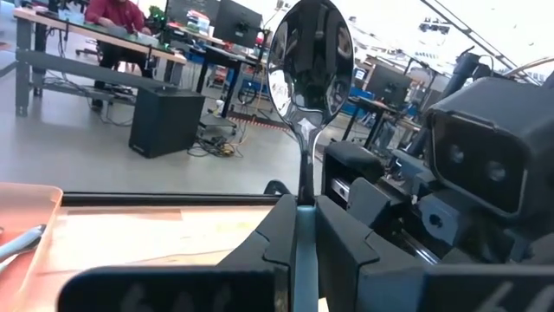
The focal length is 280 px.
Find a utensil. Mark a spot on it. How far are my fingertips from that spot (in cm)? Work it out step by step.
Where the fingertips would meet: pixel (305, 207), depth ≈ 11.0 cm
Utensil: pixel (310, 59), depth ≈ 10.4 cm
Forward = object depth - fingertip depth = 10.4 - 11.0 = -0.6 cm
Right of the fingertips ≈ 0.1 cm
Down from the fingertips ≈ -5.6 cm
Total distance = √(forward² + right² + down²) = √((-0.6)² + 0.1² + (-5.6)²) = 5.6 cm
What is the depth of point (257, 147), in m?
3.597
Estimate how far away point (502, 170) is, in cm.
11.0
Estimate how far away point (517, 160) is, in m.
0.104
